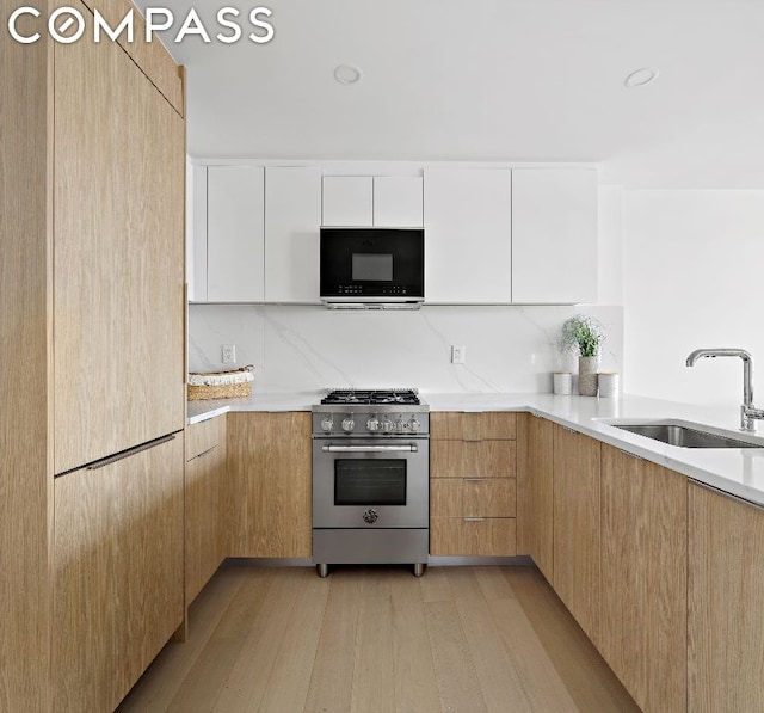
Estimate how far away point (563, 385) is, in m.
3.498
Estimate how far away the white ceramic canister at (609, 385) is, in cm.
333.8
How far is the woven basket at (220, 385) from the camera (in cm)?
321.6
